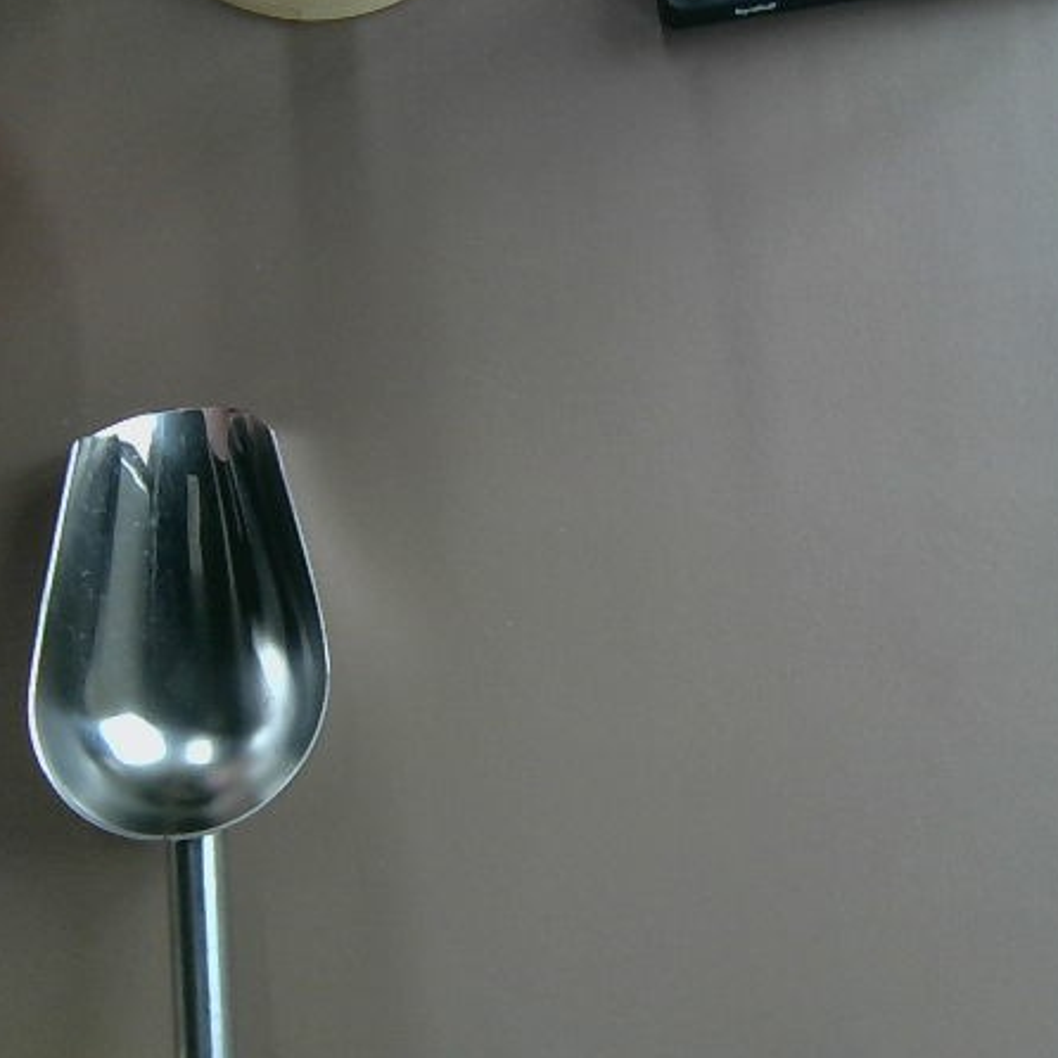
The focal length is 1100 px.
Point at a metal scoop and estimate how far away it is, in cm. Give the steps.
Location: (179, 639)
Edge pixels: (26, 712), (309, 750)
Size in the image = sqrt((309 - 26)^2 + (750 - 712)^2) = 286 px
True size: about 9.1 cm
Distance = focal length * true size / size in the image = 1100 * 9.1 / 286 = 35.0 cm
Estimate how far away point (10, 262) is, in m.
0.395
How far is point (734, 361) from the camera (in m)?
0.406
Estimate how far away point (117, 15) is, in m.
0.400
